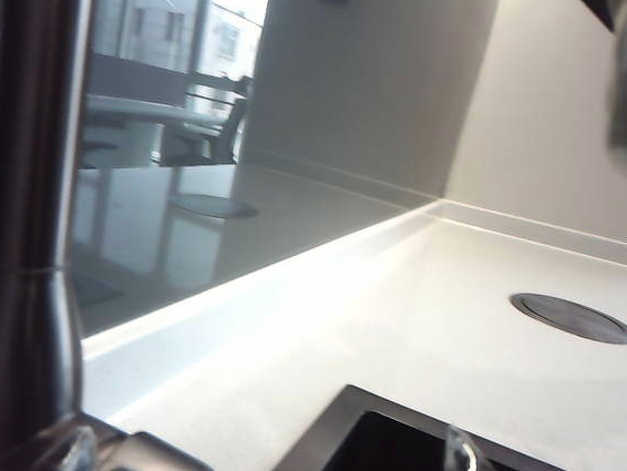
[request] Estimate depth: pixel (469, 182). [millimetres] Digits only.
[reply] 1250
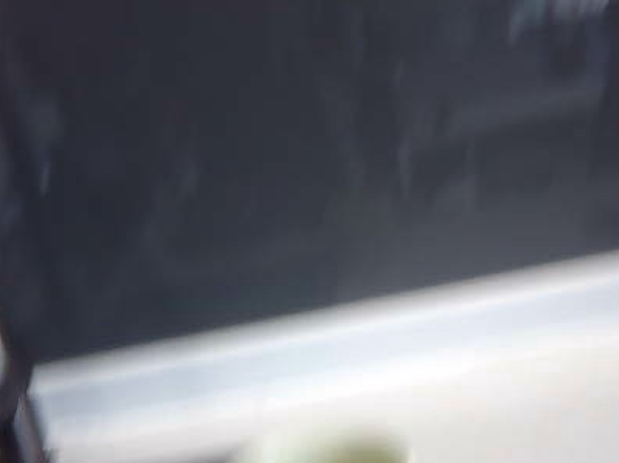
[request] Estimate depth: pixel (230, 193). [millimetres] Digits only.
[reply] 639
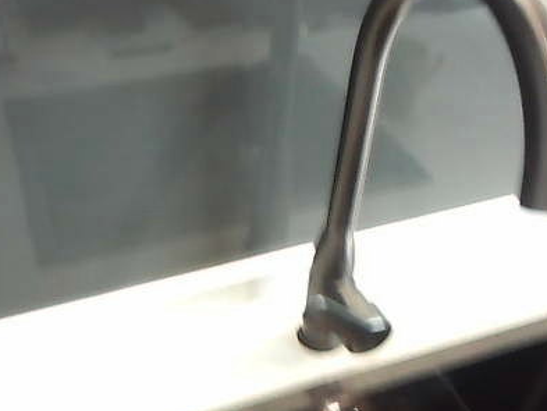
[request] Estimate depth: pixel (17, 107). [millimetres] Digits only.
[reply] 441
